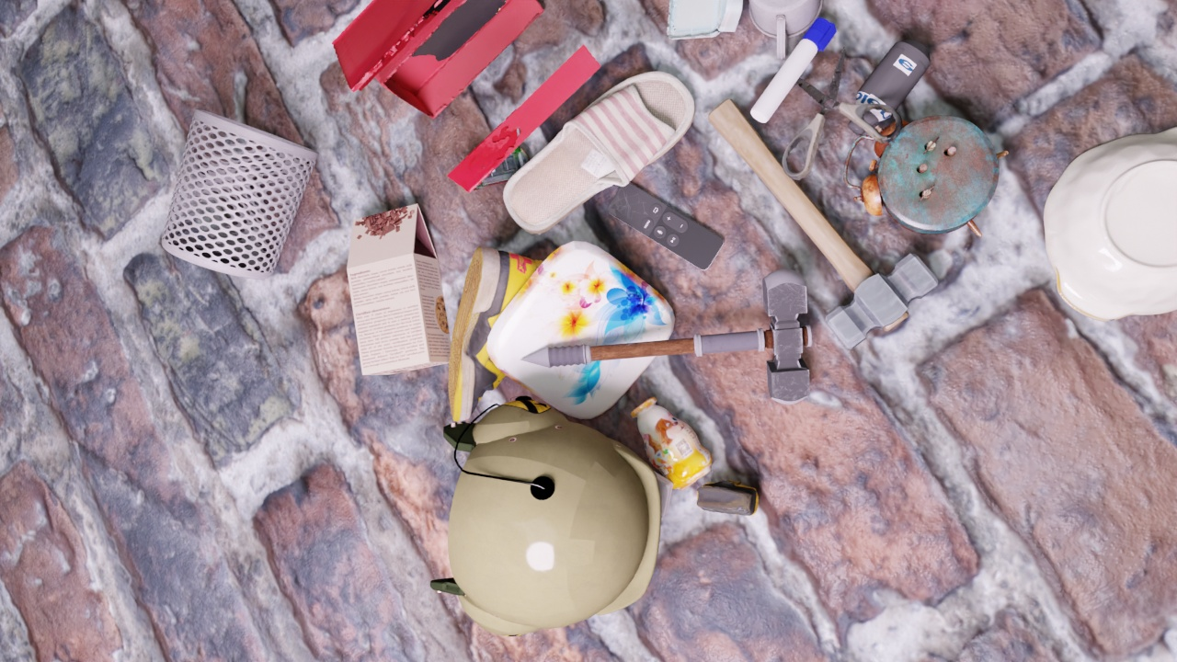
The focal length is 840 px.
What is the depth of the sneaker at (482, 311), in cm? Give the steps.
Opposite edges: (508, 251), (454, 421)
Actual size across the view ≈ 21.9 cm
Size in pixels = √((508 - 454)² + (421 - 251)²) = 178 px
Distance = focal length × actual size / size in pixels = 840 × 21.9 / 178 = 103.3 cm
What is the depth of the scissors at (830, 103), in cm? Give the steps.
Opposite edges: (792, 179), (880, 100)
Actual size across the view ≈ 13.0 cm
Size in pixels = √((880 - 792)² + (179 - 100)²) = 118 px
Distance = focal length × actual size / size in pixels = 840 × 13.0 / 118 = 92.5 cm
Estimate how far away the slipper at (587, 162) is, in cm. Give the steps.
Opposite edges: (512, 219), (683, 84)
Actual size across the view ≈ 26.3 cm
Size in pixels = √((683 - 512)² + (219 - 84)²) = 218 px
Distance = focal length × actual size / size in pixels = 840 × 26.3 / 218 = 101.3 cm
